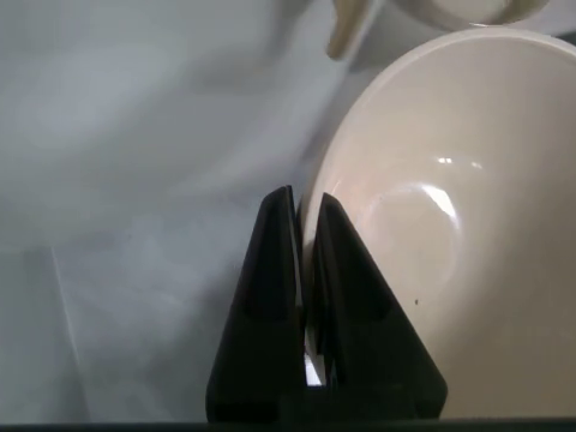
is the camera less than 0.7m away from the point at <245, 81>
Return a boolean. true
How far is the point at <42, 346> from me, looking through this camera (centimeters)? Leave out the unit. 61.0
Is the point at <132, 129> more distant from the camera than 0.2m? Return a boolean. true
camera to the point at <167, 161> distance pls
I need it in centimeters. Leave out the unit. 40.2
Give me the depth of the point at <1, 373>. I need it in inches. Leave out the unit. 20.2
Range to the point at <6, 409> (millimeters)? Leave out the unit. 506
